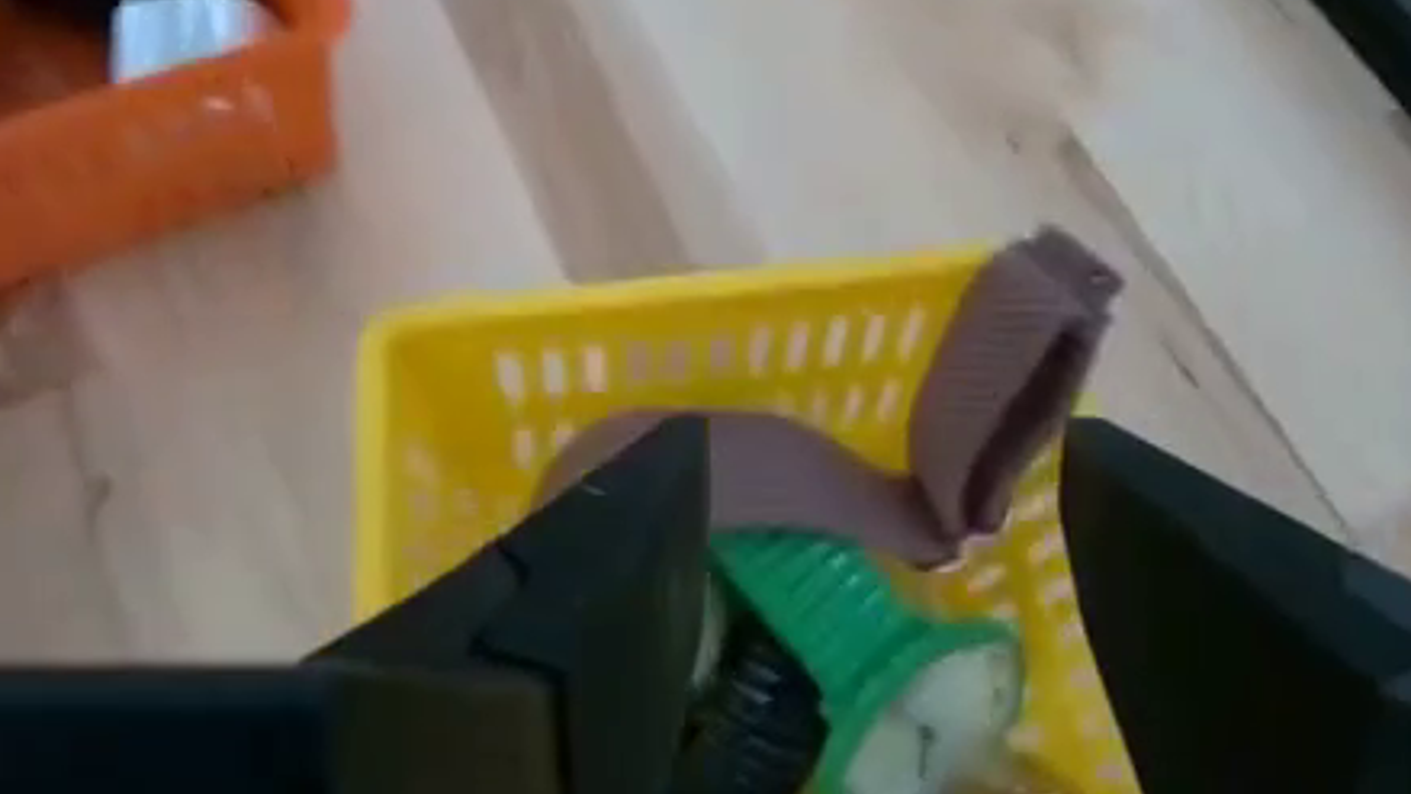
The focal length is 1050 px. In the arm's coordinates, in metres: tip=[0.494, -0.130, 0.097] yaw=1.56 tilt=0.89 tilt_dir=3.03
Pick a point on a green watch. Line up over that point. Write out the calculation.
Green watch: at (920, 676)
Going straight down, the gripper lands at: (808, 606)
Offset right in the image ≈ 0.018 m
Offset up in the image ≈ -0.009 m
Image right, in the arm's axes = (cos(yaw), sin(yaw)) = (cos(1.56), sin(1.56)) = (0.011, 1.000)
Image up, in the arm's axes = (-sin(yaw), cos(yaw)) = (-1.000, 0.011)
Move = offset right * image right + offset up * image up = 0.018 * (0.011, 1.000) + (-0.009) * (-1.000, 0.011) = (0.009, 0.018) m
New position = tip + move = (0.494, -0.130) + (0.009, 0.018) = (0.503, -0.112) m
Distance to move = sqrt(0.009^2 + 0.018^2) = 0.02012 m
Lined up already (within 0.02 m)? 0.02012 >= 0.02, so no
